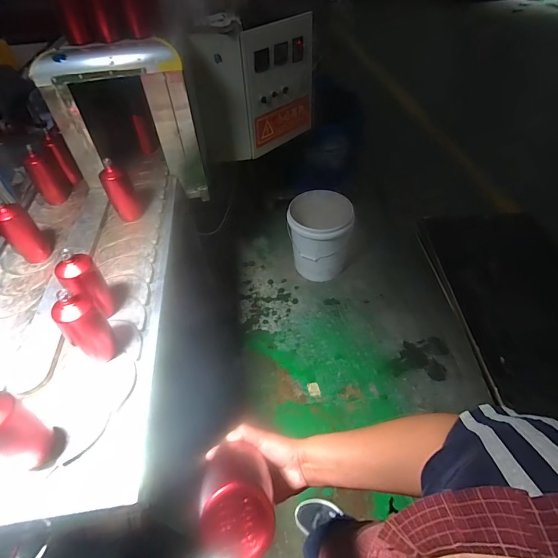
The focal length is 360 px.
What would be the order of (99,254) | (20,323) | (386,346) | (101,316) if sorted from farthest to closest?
1. (386,346)
2. (99,254)
3. (20,323)
4. (101,316)

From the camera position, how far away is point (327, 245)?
164.7 centimetres

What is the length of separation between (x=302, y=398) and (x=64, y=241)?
100.9 cm

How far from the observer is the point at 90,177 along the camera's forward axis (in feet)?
3.954

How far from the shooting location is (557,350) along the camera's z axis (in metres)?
1.626

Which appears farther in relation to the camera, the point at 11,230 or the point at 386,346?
the point at 386,346

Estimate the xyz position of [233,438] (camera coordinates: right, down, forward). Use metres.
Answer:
(-0.062, 0.217, 0.513)

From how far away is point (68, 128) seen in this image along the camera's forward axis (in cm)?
109.0

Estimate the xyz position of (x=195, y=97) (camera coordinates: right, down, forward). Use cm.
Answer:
(-32.7, -72.0, 135.6)

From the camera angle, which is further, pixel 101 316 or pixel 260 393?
pixel 260 393

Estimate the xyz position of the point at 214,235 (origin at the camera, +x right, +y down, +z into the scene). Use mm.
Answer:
(-295, -208, 1628)

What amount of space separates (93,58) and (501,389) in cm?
167.4

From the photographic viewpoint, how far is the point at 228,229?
177.0cm

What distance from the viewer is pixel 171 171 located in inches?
49.64

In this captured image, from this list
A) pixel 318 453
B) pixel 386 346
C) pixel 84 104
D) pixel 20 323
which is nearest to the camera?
pixel 318 453

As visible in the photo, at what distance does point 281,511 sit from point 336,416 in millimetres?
374

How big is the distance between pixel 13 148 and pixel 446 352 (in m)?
2.144

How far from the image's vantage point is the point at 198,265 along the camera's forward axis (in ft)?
4.844

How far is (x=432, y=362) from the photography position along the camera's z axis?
1533 mm

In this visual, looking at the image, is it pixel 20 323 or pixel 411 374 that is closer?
pixel 20 323

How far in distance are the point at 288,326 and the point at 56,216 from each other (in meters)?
1.022

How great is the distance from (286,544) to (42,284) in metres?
1.066

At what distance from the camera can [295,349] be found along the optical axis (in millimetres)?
1588
